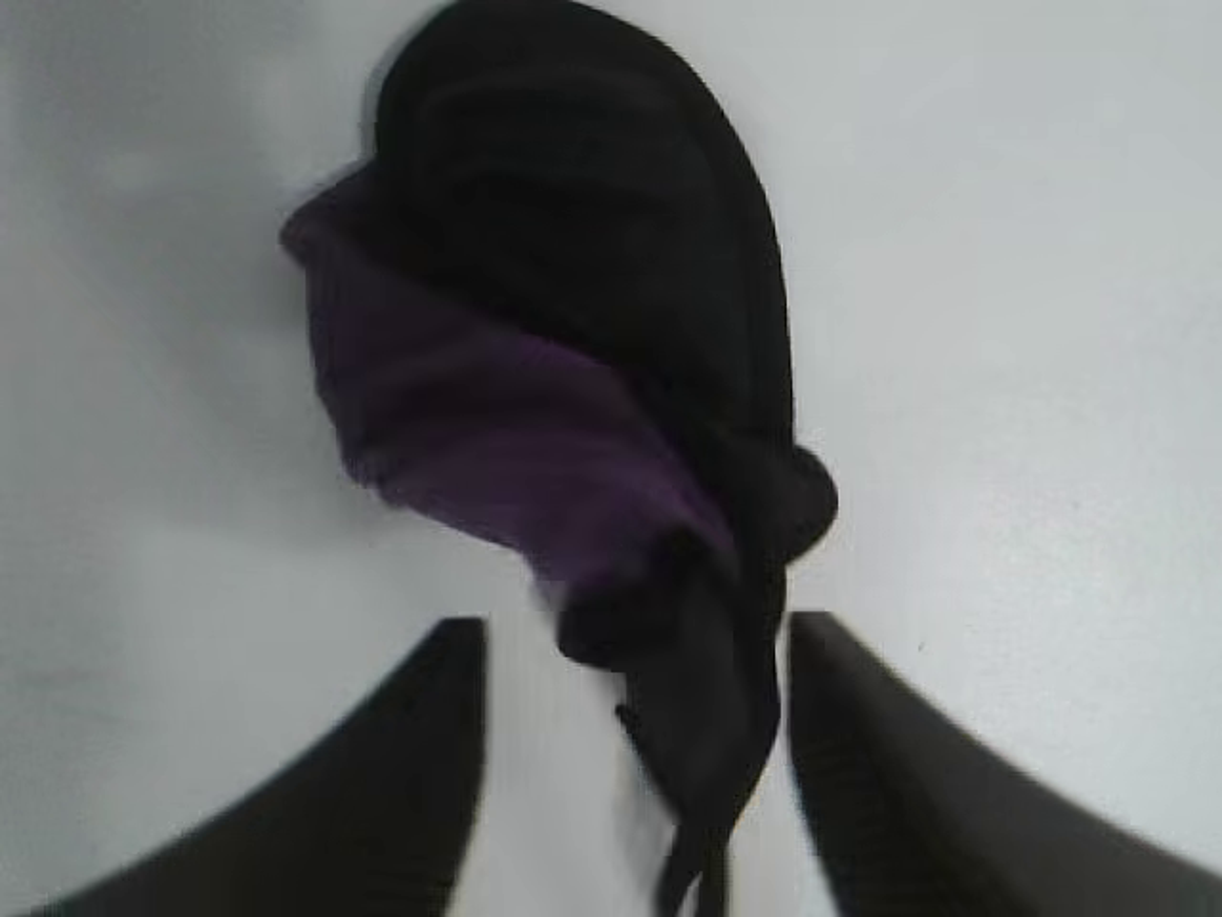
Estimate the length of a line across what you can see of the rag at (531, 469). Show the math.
Real span ≈ 9.1 cm
Edges: (389, 504), (792, 407)
Span in the image = √((792 − 389)² + (504 − 407)²) = 415 px
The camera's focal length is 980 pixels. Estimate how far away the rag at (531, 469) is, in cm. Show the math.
Distance = focal length × real span / span in the image = 980 × 9.1 / 415 = 21.5 cm
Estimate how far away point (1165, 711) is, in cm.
22.2
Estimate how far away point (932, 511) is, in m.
0.220
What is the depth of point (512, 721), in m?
0.224
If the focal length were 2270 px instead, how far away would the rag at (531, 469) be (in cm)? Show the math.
Distance = focal length × real span / span in the image = 2270 × 9.1 / 415 = 49.8 cm
